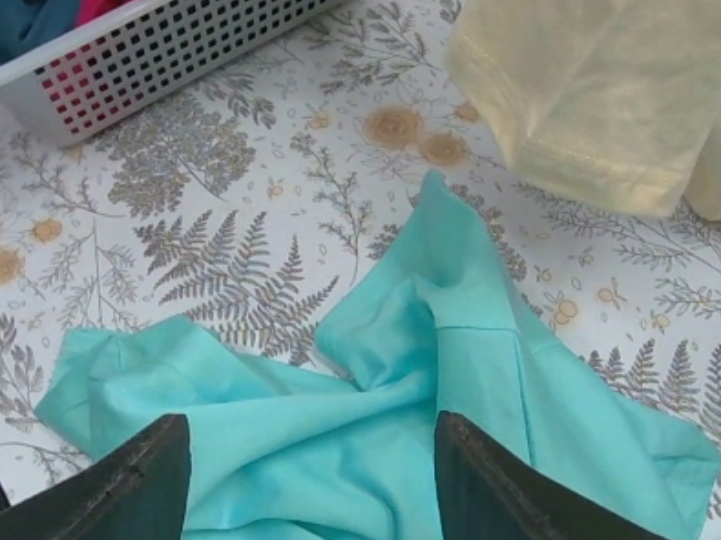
Input: What distance separates the point at [305, 451] from the camera in cm? Leave out the unit.
Output: 34.4
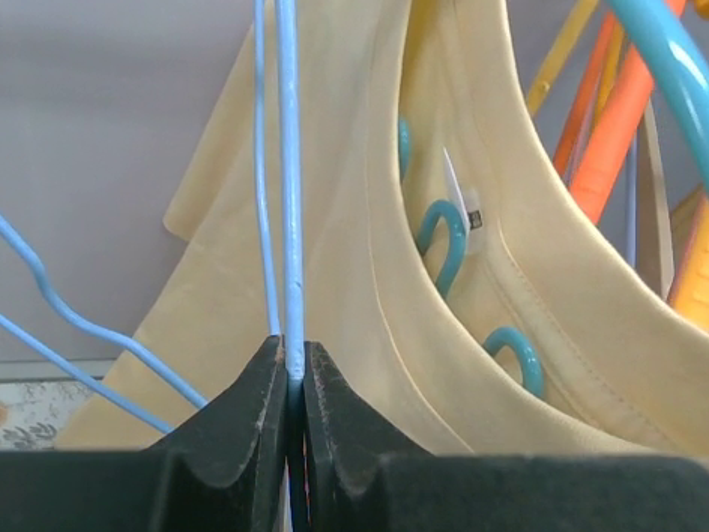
Input: What distance separates the point at [57, 244] from the camera in cm? Leave out the unit.
Output: 46.9
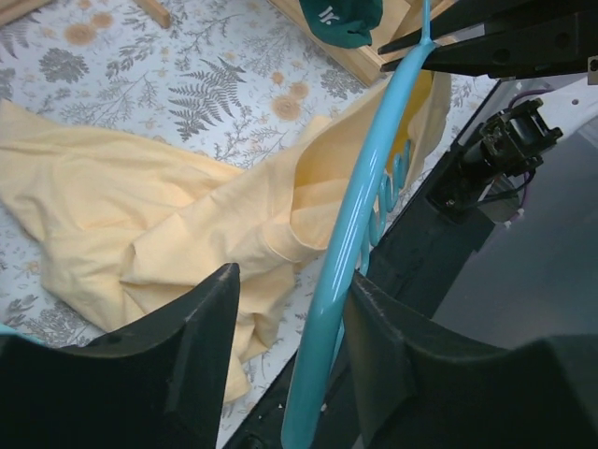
Input: What distance separates the point at [56, 154] from the camera in cm? Leave out the unit.
Output: 44.1
